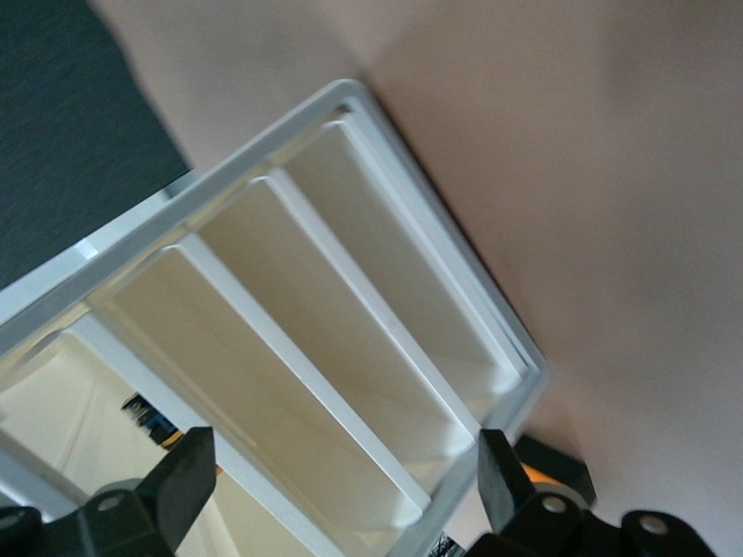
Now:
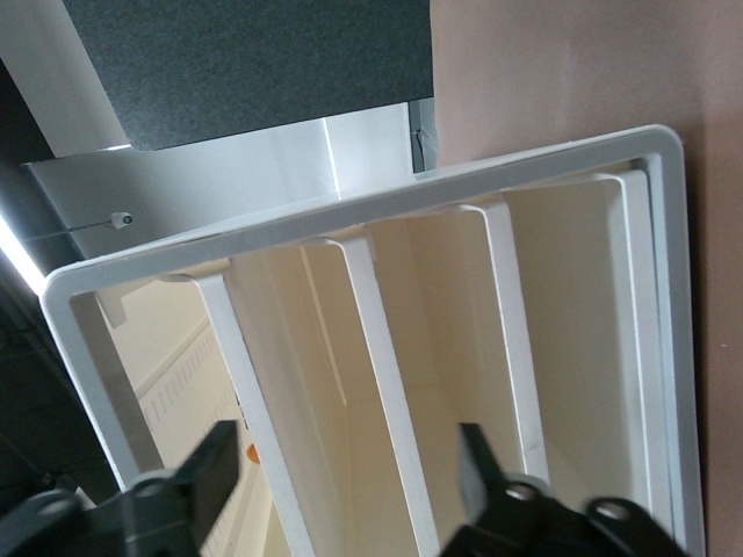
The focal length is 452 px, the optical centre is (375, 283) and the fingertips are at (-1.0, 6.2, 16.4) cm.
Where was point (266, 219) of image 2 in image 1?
[95, 256]
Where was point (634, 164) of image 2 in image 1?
[342, 109]
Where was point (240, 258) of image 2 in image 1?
[94, 293]
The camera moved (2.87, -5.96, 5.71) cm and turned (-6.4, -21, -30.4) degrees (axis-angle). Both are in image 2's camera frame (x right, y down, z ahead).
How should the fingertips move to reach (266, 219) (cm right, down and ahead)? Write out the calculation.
Match in image 1: (95, 256)
Lens distortion: small
With the camera's turn undone = (95, 256) rotated by (6.4, 21, 30.4) degrees = (335, 129)
Shift in y = 129 - 219 = -90 px
Pixels from centre = 129 - 283 = -154 px
Depth = (focal length · move down - pixels from centre · move ahead) / shift = (452 · (-5.96) - (-154) · 5.71) / (-90) = (-2693.92 - (-879.34)) / (-90) = -1814.58 / (-90) = 20.2 cm
Right of the camera = (x - centre x) · depth / focal length = (266 - 375) · 20.2 / 452 = -4.9 cm
Down from the camera = (y - centre y) · depth / focal length = (219 - 283) · 20.2 / 452 = -2.9 cm
From the fingertips = (right, down, depth) - fingertips = (-4.9, -2.9, 20.2) - (-1.0, 6.2, 16.4) = (-3.9, -9.1, 3.8) cm
Between the fingers? no
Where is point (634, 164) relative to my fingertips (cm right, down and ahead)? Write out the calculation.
Match in image 1: (342, 109)
Lens distortion: small
With the camera's turn undone = (342, 109) rotated by (6.4, 21, 30.4) degrees = (630, 88)
Shift in y = 88 - 164 = -76 px
Pixels from centre = 88 - 283 = -195 px
Depth = (focal length · move down - pixels from centre · move ahead) / shift = (452 · (-5.96) - (-195) · 5.71) / (-76) = (-2693.92 - (-1113.45)) / (-76) = -1580.47 / (-76) = 20.8 cm
Right of the camera ≈ 12.1 cm
Down from the camera ≈ -5.6 cm
From the fingertips = (right, down, depth) - fingertips = (12.1, -5.6, 20.8) - (-1.0, 6.2, 16.4) = (13.1, -11.8, 4.4) cm
Between the fingers? no
